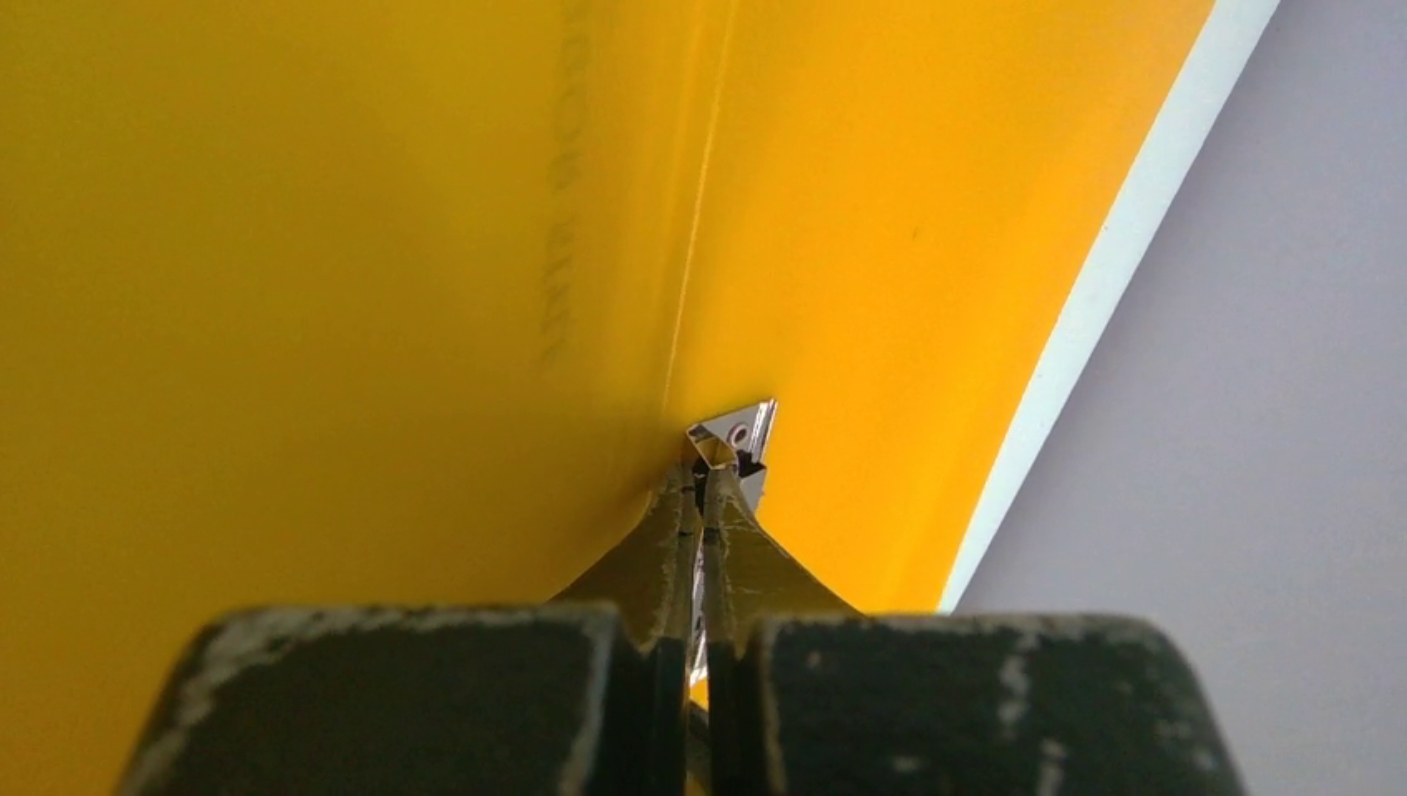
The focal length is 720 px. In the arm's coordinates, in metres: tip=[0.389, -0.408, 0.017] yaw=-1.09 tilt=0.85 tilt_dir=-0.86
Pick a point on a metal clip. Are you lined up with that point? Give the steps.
Metal clip: pixel (740, 431)
Where the gripper would land if lowered straight down: (683, 478)
Offset right in the image ≈ 0.017 m
Offset up in the image ≈ 0.002 m
Image right, in the arm's axes = (cos(yaw), sin(yaw)) = (cos(-1.09), sin(-1.09)) = (0.462, -0.887)
Image up, in the arm's axes = (-sin(yaw), cos(yaw)) = (0.887, 0.462)
Move = offset right * image right + offset up * image up = 0.017 * (0.462, -0.887) + 0.002 * (0.887, 0.462) = (0.010, -0.014) m
New position = tip + move = (0.389, -0.408) + (0.010, -0.014) = (0.399, -0.422) m
Distance to move = sqrt(0.010^2 + (-0.014)^2) = 0.017 m
Lined up (within 0.02 m)? 0.017 < 0.02, so yes
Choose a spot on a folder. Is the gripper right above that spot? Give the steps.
Folder: pixel (332, 249)
Where the gripper would land if lowered straight down: (683, 478)
Offset right in the image ≈ -0.050 m
Offset up in the image ≈ 0.073 m
Image right, in the arm's axes = (cos(yaw), sin(yaw)) = (cos(-1.09), sin(-1.09)) = (0.462, -0.887)
Image up, in the arm's axes = (-sin(yaw), cos(yaw)) = (0.887, 0.462)
Move = offset right * image right + offset up * image up = -0.050 * (0.462, -0.887) + 0.073 * (0.887, 0.462) = (0.042, 0.078) m
New position = tip + move = (0.389, -0.408) + (0.042, 0.078) = (0.431, -0.330) m
Distance to move = sqrt(0.042^2 + 0.078^2) = 0.089 m
Lined up (within 0.02 m)? 0.089 >= 0.02, so no
